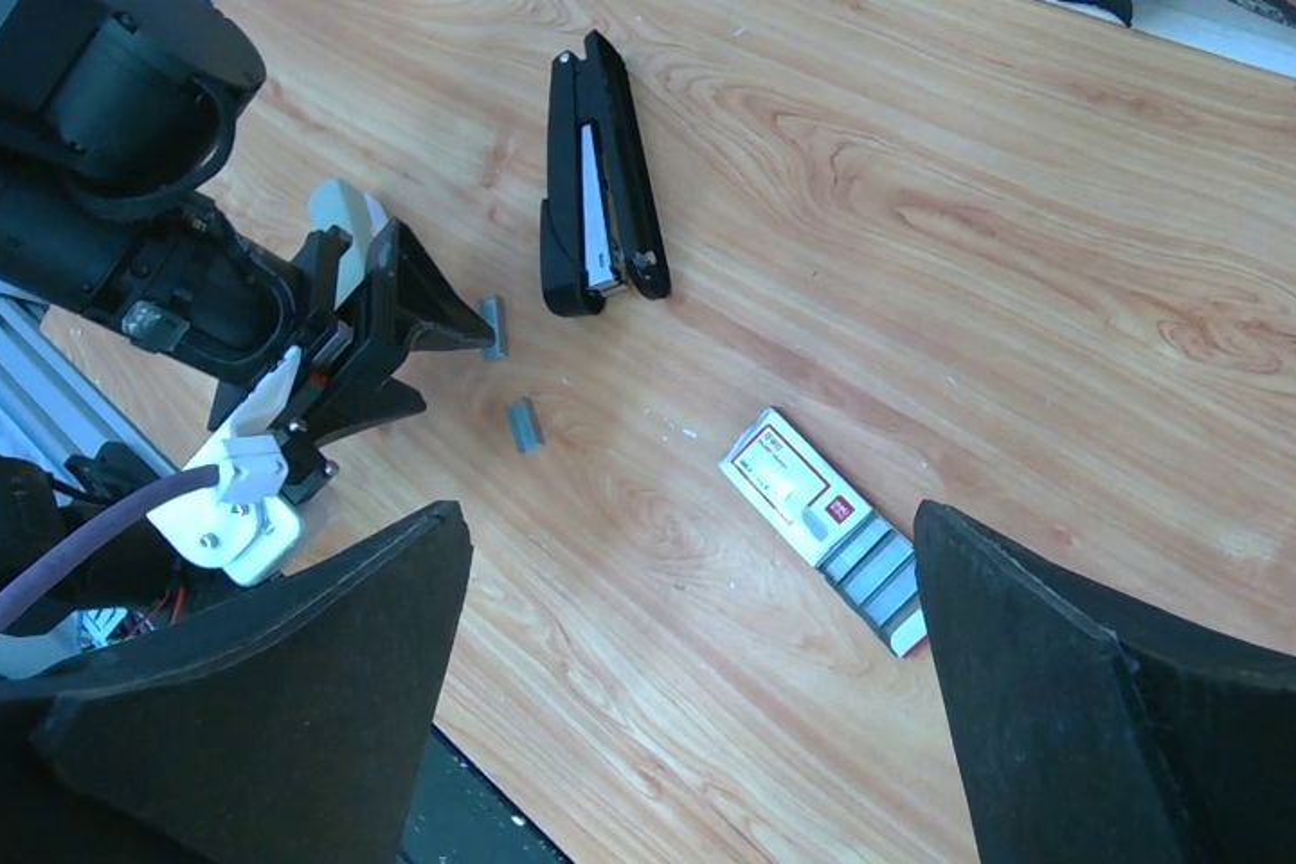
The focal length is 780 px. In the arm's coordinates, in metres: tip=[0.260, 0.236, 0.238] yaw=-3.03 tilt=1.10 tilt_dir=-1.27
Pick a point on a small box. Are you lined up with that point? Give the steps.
Small box: at (848, 544)
Spot straight below the gripper: (849, 552)
Error right in the image ≈ 0.000 m
Error up in the image ≈ 0.003 m
Image right, in the arm's axes = (cos(yaw), sin(yaw)) = (cos(-3.03), sin(-3.03)) = (-0.994, -0.111)
Image up, in the arm's axes = (-sin(yaw), cos(yaw)) = (0.111, -0.994)
Move = error right × image right + error up × image up = 0.000 × (-0.994, -0.111) + 0.003 × (0.111, -0.994) = (0.000, -0.003) m
Goal = tip + move = (0.260, 0.236) + (0.000, -0.003) = (0.260, 0.233) m
Length of the move = √(0.000² + (-0.003)²) = 0.003 m
Lined up (within 0.02 m)? 0.003 < 0.02, so yes
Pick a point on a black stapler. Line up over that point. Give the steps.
Black stapler: at (600, 229)
Spot straight below the gripper: (849, 552)
Error right in the image ≈ -0.118 m
Error up in the image ≈ 0.165 m
Image right, in the arm's axes = (cos(yaw), sin(yaw)) = (cos(-3.03), sin(-3.03)) = (-0.994, -0.111)
Image up, in the arm's axes = (-sin(yaw), cos(yaw)) = (0.111, -0.994)
Move = error right × image right + error up × image up = -0.118 × (-0.994, -0.111) + 0.165 × (0.111, -0.994) = (0.136, -0.151) m
Goal = tip + move = (0.260, 0.236) + (0.136, -0.151) = (0.396, 0.085) m
Length of the move = √(0.136² + (-0.151)²) = 0.203 m
Lined up already (within 0.02 m)? 0.203 ≥ 0.02, so no
